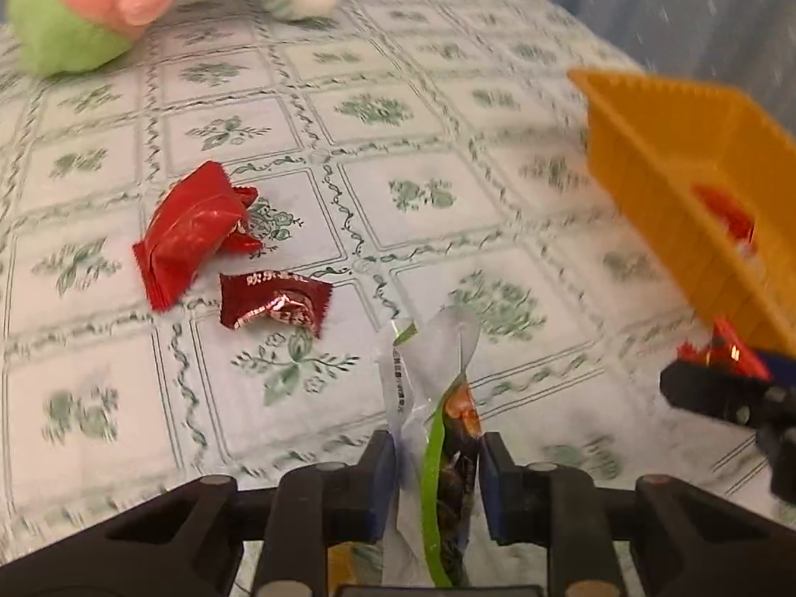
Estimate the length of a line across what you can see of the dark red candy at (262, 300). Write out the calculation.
True size ≈ 4.8 cm
Endpoints: (222, 297), (327, 306)
Size in pixels = sqrt((327 - 222)^2 + (306 - 297)^2) = 105 px
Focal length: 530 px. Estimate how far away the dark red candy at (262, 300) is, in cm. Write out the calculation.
Depth = focal length * true size / size in pixels = 530 * 4.8 / 105 = 24.2 cm
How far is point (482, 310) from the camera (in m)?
0.261
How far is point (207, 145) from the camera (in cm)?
29.4
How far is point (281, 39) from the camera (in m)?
0.398
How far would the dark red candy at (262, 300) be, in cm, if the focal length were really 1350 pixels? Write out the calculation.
Depth = focal length * true size / size in pixels = 1350 * 4.8 / 105 = 61.7 cm
